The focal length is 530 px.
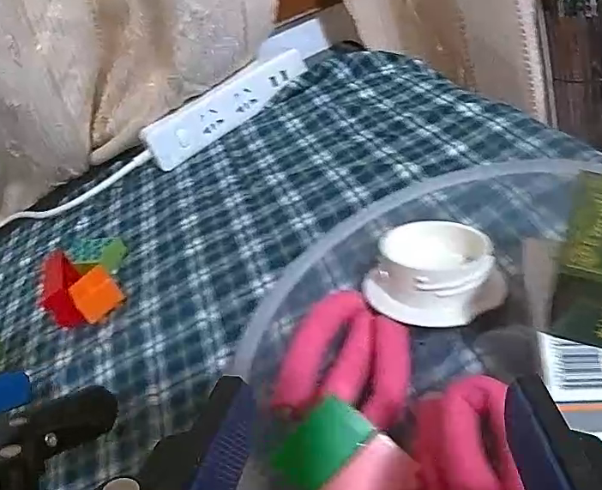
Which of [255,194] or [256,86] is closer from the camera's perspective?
[255,194]

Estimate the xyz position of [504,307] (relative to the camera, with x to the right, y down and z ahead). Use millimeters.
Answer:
(93, 29, 229)

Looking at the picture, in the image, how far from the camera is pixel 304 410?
0.207m

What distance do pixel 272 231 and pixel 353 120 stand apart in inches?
5.71

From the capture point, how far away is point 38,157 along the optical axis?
539 mm

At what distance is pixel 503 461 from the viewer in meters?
0.153

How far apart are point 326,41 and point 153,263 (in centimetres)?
39.8

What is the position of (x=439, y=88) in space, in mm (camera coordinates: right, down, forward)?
(117, -136, 433)

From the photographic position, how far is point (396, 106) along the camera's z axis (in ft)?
1.425

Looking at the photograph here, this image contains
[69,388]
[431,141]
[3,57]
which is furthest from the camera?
[3,57]

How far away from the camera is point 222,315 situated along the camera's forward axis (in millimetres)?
305

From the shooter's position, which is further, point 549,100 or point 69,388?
point 549,100

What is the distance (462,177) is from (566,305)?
0.397 ft

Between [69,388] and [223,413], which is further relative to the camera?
[69,388]

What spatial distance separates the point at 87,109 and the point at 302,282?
0.400 m

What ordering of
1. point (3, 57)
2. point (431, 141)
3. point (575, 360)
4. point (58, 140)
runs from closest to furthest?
point (575, 360), point (431, 141), point (3, 57), point (58, 140)

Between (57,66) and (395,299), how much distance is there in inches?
17.44

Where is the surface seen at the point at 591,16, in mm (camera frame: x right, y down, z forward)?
(333, -275, 515)

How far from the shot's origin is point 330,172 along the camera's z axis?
1.257ft

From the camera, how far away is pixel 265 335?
0.234m

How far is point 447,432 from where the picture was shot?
16.7 centimetres

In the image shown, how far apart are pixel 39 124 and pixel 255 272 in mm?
340

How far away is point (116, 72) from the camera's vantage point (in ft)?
1.840
